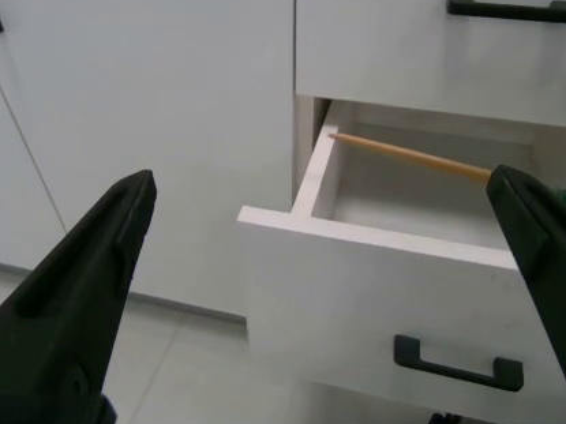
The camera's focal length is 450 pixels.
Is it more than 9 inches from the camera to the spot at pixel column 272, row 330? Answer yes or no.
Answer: yes
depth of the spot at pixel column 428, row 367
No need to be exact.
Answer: about 14 inches
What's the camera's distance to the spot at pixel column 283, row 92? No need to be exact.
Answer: about 19 inches
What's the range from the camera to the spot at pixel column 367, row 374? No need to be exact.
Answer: about 17 inches
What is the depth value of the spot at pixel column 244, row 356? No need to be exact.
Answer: about 31 inches
